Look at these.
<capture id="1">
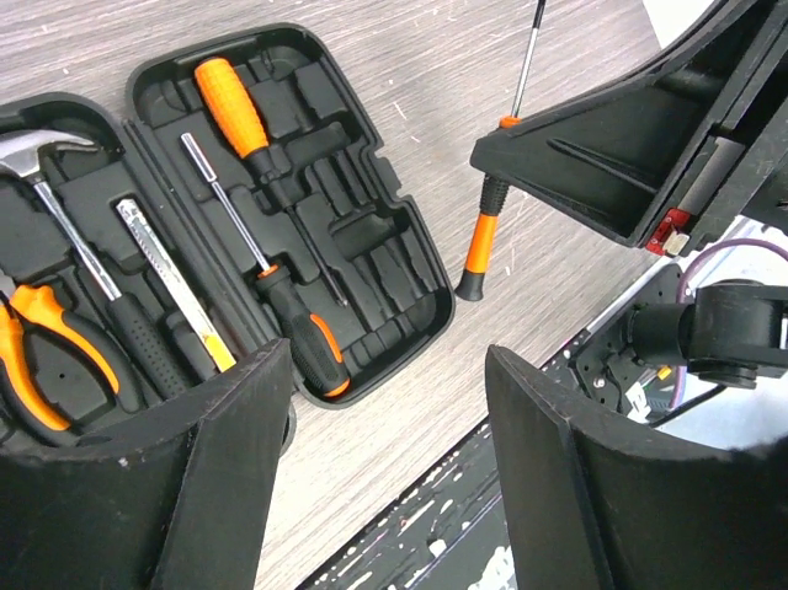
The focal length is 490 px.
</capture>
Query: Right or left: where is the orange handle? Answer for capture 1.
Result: Left.
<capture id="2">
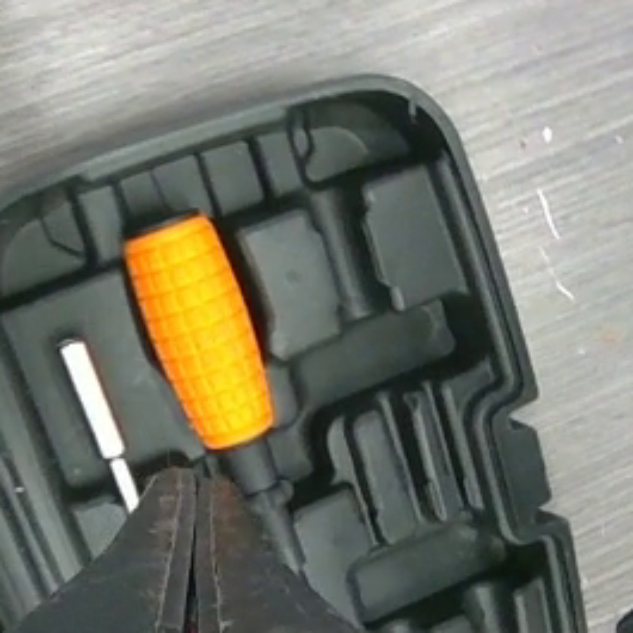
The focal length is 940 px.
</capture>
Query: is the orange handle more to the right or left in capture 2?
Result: Left.
